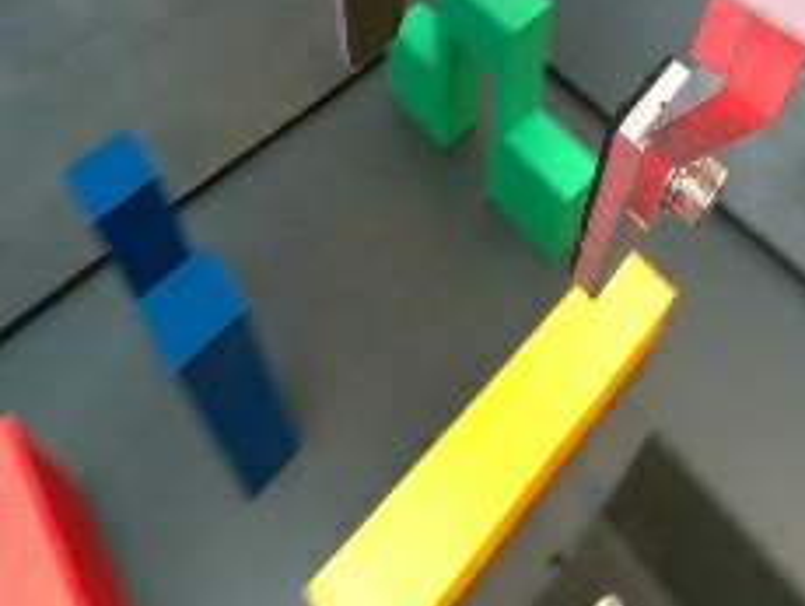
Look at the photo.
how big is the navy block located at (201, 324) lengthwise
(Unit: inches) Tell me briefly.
It measures roughly 3.8 inches.
